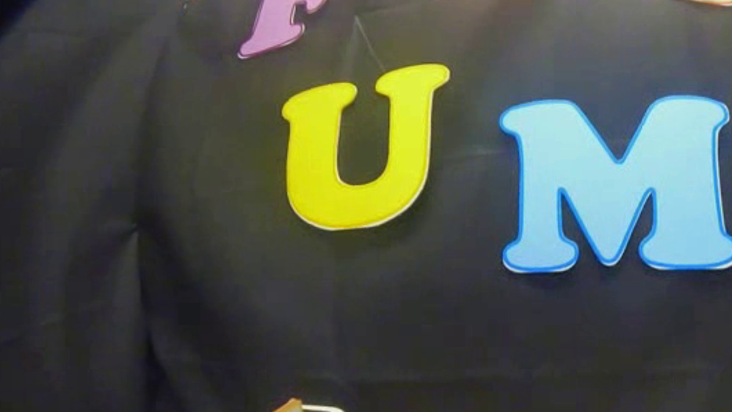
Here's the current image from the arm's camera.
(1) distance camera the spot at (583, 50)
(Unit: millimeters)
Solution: I'd estimate 628mm.
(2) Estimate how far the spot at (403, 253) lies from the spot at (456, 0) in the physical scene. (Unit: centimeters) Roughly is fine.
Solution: That's roughly 53cm.
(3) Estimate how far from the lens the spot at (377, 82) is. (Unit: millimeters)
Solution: Roughly 780mm.
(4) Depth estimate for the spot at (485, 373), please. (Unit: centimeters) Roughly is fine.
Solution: The depth is 62cm.
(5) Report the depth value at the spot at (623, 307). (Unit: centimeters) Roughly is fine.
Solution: It's roughly 54cm from the lens.
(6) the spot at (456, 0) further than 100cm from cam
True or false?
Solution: false
